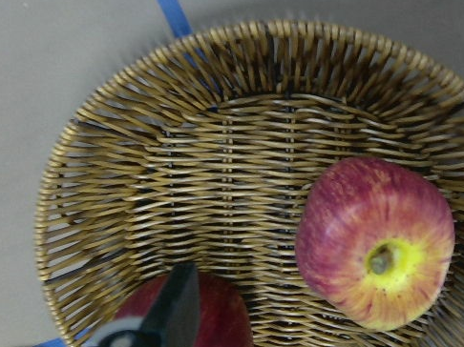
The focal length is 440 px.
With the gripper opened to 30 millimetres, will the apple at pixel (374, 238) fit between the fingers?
No

